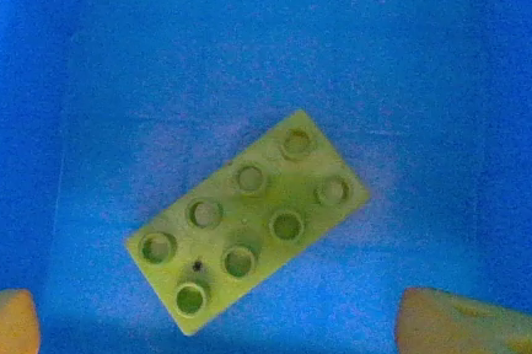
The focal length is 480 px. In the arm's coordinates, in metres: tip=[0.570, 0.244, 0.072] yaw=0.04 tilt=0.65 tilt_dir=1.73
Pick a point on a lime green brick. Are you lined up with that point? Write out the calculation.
Lime green brick: pixel (205, 250)
Spot straight below the gripper: (228, 290)
Gap right in the image ≈ -0.007 m
Gap up in the image ≈ 0.010 m
Image right, in the arm's axes = (cos(yaw), sin(yaw)) = (cos(0.04), sin(0.04)) = (0.999, 0.040)
Image up, in the arm's axes = (-sin(yaw), cos(yaw)) = (-0.040, 0.999)
Move = gap right × image right + gap up × image up = -0.007 × (0.999, 0.040) + 0.010 × (-0.040, 0.999) = (-0.007, 0.010) m
New position = tip + move = (0.570, 0.244) + (-0.007, 0.010) = (0.563, 0.254) m
Length of the move = √((-0.007)² + 0.010²) = 0.012 m
Lined up (within 0.02 m)? 0.012 < 0.02, so yes
